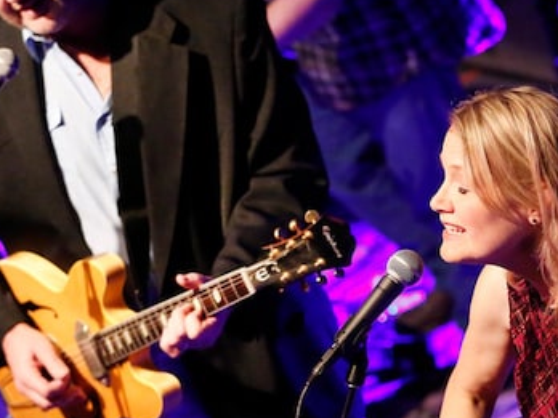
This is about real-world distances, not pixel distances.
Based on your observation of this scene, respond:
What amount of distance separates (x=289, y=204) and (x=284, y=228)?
158 mm

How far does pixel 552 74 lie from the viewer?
7.51 m

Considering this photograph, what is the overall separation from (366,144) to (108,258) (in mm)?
2046

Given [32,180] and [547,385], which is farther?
[32,180]

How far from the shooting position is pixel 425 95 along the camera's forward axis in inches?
195

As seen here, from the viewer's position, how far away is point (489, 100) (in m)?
2.67

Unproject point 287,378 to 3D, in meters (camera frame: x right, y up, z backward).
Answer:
(0.02, -0.38, -3.33)

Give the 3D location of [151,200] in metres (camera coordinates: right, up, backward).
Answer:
(-0.28, 0.02, -3.34)

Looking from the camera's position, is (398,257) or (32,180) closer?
(398,257)

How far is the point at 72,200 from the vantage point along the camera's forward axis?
11.7ft

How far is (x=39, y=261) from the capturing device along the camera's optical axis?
3637 mm

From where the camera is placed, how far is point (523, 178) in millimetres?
2614

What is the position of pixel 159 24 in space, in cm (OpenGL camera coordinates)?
(-26, 40, -332)

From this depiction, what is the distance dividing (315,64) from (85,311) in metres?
1.72

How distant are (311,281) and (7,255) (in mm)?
1107

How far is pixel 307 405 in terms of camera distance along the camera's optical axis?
10.9 ft

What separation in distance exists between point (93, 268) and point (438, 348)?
2.77 m

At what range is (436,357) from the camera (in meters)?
5.93

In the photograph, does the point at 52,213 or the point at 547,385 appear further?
the point at 52,213

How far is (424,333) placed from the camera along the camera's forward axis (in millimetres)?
6044

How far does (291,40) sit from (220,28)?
4.03ft
